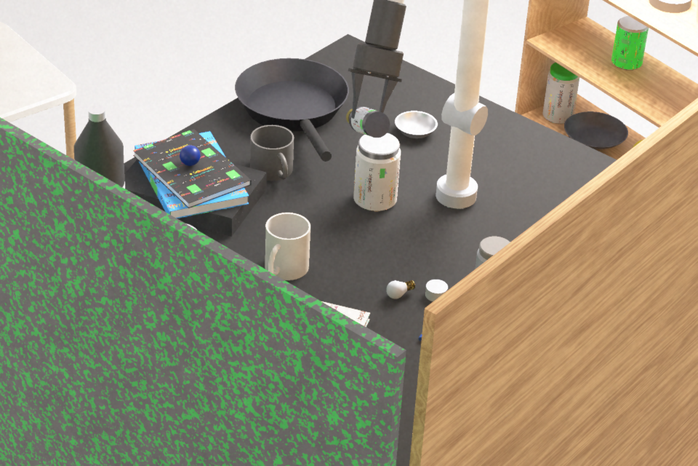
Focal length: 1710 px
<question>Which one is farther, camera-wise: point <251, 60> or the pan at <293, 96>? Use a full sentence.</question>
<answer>Comparing point <251, 60> with the pan at <293, 96>, the object at greater depth is point <251, 60>.</answer>
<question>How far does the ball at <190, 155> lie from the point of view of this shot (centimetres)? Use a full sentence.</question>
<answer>From the lens, the ball at <190, 155> is about 326 cm away.</answer>
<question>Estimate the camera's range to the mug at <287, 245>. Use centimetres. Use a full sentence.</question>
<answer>The z-distance from the camera to the mug at <287, 245> is 309 cm.</answer>
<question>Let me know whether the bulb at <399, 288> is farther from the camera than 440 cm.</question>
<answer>no</answer>
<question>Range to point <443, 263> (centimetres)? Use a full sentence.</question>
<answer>Point <443, 263> sits 320 cm from the camera.</answer>
